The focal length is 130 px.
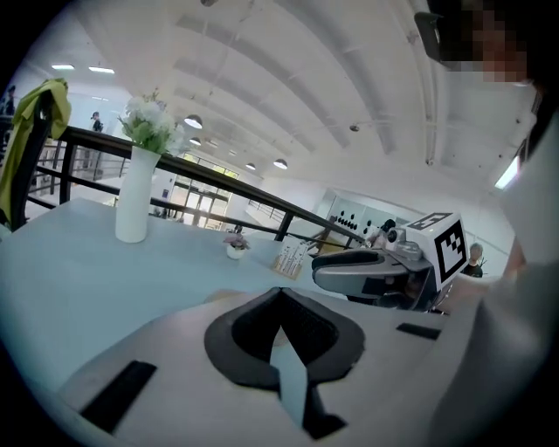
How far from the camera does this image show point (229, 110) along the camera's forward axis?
3373mm

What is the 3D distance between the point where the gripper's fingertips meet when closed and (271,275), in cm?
34.5

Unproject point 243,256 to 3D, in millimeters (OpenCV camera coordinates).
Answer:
(-138, 127, 475)

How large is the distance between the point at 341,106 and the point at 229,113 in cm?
348.0

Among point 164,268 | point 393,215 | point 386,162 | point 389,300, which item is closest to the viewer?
point 389,300

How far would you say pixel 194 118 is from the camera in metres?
2.390

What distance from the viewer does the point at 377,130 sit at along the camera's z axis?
2290 millimetres

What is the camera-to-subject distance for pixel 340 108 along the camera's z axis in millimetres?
2352

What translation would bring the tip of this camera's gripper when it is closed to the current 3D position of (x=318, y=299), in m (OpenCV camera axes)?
(0.018, -0.001, -0.030)

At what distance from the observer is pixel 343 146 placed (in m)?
3.607

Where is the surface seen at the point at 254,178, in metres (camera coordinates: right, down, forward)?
(-1.277, -2.212, 6.351)

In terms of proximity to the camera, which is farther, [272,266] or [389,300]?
[272,266]

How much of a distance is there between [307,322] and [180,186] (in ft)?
22.197

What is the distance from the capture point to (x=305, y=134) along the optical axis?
3820 millimetres

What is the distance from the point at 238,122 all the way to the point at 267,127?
107.9 cm

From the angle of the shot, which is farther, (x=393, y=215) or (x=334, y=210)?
(x=334, y=210)

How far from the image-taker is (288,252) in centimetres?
47.3

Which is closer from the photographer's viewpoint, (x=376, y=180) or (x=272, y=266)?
(x=272, y=266)

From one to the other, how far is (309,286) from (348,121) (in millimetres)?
3877

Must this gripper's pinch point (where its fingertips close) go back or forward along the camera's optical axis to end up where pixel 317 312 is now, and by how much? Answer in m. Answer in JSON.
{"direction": "back", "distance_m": 0.048}

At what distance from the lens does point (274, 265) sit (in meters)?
0.464

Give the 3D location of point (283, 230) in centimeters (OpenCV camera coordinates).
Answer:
(2.5, 5.7, 98.6)

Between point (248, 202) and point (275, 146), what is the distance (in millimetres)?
2947

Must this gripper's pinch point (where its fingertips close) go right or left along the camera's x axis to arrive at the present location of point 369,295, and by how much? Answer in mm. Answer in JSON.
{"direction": "right", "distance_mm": 84}

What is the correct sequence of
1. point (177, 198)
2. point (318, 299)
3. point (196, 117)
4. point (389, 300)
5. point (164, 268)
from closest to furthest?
point (318, 299)
point (389, 300)
point (164, 268)
point (196, 117)
point (177, 198)

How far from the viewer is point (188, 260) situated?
30.6 cm

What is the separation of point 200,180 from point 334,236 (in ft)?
13.249
